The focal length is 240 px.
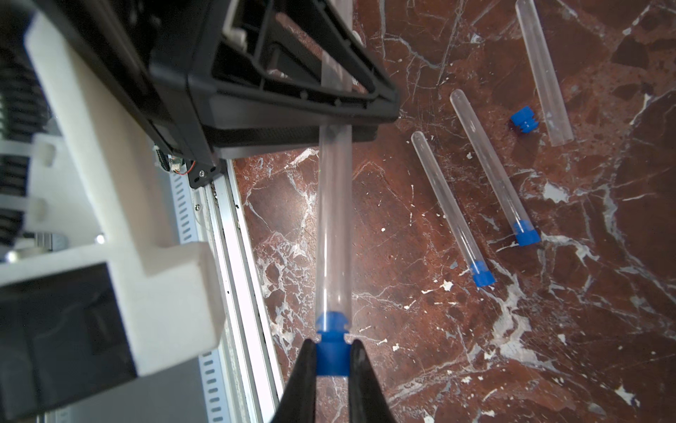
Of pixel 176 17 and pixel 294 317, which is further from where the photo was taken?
pixel 294 317

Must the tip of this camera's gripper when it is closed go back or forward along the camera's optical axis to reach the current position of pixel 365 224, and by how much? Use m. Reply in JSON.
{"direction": "forward", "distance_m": 0.185}

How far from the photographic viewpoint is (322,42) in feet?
0.336

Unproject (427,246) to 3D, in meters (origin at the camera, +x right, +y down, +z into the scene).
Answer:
(0.104, 0.033, 0.253)

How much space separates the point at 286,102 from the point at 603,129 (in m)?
0.293

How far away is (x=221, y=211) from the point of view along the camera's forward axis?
1.193 feet

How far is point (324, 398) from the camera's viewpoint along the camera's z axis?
0.898ft

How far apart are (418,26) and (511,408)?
38.2 centimetres

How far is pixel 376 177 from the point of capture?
0.282 metres

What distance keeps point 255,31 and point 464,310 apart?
26.5 centimetres

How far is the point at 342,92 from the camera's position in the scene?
0.093 m

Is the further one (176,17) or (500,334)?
(500,334)

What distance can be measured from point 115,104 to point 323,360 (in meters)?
0.106

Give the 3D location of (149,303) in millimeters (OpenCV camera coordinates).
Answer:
(-48, 22, 63)

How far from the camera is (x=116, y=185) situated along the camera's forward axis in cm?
6.2

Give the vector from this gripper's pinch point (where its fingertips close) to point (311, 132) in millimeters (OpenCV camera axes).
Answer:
(-9, -85, 14)

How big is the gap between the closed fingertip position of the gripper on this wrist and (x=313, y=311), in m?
0.207

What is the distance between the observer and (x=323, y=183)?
0.344 ft

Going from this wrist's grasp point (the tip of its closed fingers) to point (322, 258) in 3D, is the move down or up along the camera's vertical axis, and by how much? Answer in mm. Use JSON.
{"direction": "up", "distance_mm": 32}

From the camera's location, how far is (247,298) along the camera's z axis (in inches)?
12.93

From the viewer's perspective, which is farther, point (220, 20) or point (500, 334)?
point (500, 334)

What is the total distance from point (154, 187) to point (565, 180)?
12.14 inches

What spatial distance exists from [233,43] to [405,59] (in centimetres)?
27.4

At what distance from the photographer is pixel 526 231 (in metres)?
0.213

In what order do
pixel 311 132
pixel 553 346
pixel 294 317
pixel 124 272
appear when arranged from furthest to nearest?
pixel 294 317
pixel 553 346
pixel 311 132
pixel 124 272

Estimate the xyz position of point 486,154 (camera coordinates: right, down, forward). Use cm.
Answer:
(15.5, -5.5, 23.6)

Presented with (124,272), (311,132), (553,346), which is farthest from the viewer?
(553,346)
